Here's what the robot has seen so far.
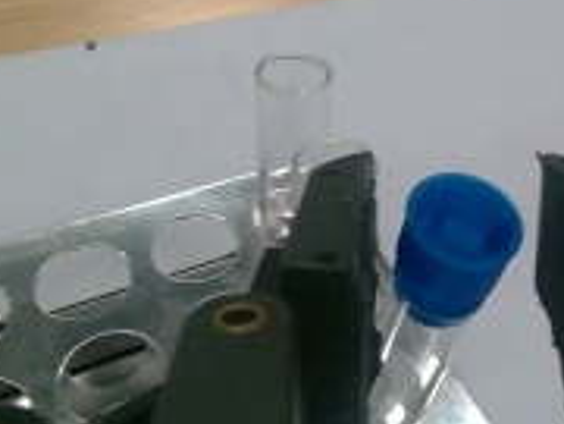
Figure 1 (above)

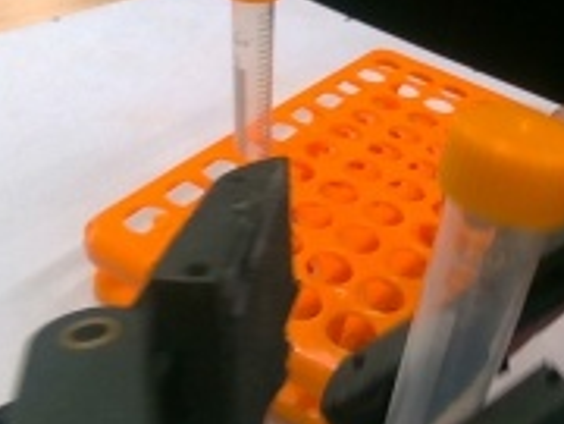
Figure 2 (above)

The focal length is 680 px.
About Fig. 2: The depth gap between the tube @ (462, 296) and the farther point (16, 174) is 10 inches.
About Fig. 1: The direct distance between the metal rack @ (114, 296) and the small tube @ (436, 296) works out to 3 inches.
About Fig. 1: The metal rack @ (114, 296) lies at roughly 6 inches from the camera.
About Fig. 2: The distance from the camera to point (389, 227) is 11 inches.
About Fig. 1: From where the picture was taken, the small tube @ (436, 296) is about 3 inches away.
